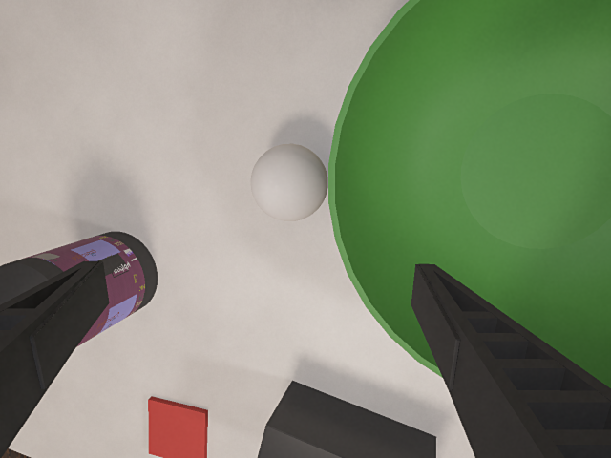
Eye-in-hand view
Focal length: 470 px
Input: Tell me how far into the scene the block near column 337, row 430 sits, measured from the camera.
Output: Somewhere near 27.4 cm.
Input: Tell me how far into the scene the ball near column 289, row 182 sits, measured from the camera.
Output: Somewhere near 24.1 cm.
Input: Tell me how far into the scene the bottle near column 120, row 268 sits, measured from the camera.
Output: Somewhere near 29.1 cm.
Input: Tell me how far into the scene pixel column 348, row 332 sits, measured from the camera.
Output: Somewhere near 29.4 cm.
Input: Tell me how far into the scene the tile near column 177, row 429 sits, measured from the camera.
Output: Somewhere near 34.1 cm.
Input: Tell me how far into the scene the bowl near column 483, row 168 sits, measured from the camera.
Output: Somewhere near 25.0 cm.
